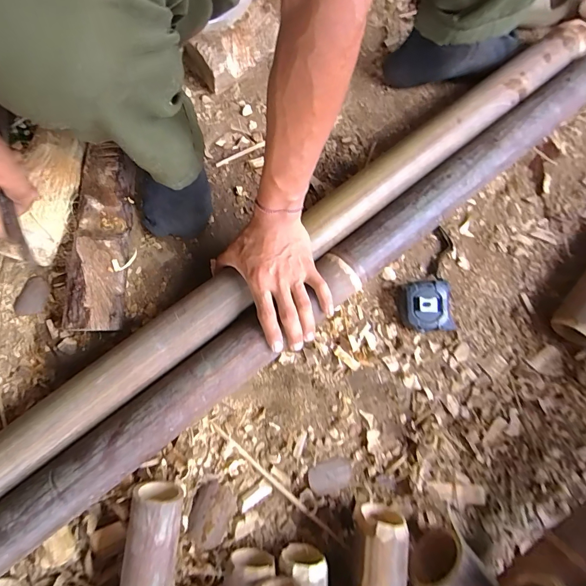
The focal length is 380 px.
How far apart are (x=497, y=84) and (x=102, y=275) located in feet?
1.99

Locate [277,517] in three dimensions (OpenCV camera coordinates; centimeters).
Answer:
(-2.4, 26.9, 49.1)

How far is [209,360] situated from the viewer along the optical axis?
44.4 cm

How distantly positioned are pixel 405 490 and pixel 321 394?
14.5cm

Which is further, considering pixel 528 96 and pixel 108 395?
pixel 528 96

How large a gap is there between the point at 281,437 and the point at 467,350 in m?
0.28

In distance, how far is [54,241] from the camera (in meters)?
0.46

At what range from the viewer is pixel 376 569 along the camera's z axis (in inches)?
16.92

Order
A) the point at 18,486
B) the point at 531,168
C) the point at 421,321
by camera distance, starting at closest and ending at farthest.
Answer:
the point at 18,486 < the point at 421,321 < the point at 531,168

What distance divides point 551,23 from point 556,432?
625mm

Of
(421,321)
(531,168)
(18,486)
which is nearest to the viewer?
(18,486)

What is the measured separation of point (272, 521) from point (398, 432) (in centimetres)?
19.2

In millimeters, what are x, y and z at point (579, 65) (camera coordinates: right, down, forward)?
(413, -338, 572)

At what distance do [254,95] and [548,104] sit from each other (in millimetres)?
422

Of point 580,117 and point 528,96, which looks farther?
point 580,117

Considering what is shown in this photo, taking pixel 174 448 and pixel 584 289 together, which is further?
pixel 584 289

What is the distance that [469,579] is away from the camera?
0.42m

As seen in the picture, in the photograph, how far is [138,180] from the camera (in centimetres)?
50.5

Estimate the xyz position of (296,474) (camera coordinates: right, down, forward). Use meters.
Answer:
(-0.001, 0.222, 0.498)

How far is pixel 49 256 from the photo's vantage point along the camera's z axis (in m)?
0.46

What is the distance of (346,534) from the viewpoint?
1.622 feet

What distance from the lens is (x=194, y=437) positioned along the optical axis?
0.49 m

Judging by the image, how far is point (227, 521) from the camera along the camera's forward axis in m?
0.48
